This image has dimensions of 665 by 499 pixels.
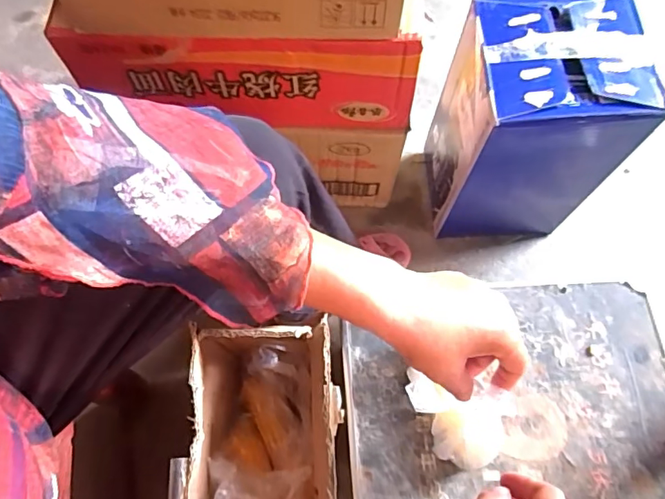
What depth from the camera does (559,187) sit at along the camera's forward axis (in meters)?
0.682

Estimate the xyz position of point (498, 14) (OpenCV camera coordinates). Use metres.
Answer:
(0.183, -0.259, 0.566)

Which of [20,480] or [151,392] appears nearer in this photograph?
[20,480]

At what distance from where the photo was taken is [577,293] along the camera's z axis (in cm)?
66.3

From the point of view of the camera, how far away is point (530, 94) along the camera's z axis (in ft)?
1.721

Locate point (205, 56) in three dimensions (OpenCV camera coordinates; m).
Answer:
(-0.135, -0.204, 0.537)

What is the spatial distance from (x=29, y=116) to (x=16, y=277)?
0.086 metres

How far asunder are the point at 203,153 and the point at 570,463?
1.820 feet

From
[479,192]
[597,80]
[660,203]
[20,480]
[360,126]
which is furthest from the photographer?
[660,203]

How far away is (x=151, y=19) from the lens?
49.6 cm

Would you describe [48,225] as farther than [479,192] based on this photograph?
No

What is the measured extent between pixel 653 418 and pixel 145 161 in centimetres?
64.1

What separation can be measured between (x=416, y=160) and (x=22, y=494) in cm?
72.8

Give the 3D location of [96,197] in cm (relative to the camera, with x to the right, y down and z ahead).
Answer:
(-12.1, -2.7, 25.6)

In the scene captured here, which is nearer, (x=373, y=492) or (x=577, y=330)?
(x=373, y=492)

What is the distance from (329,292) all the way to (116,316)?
15.0 centimetres

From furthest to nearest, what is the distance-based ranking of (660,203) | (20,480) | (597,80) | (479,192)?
(660,203) → (479,192) → (597,80) → (20,480)

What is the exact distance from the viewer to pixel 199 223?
10.68 inches

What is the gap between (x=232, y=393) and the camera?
64.0 cm

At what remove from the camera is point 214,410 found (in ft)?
1.927

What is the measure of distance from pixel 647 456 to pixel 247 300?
0.554m

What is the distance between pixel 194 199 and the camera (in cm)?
27.8

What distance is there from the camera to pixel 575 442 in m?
0.594
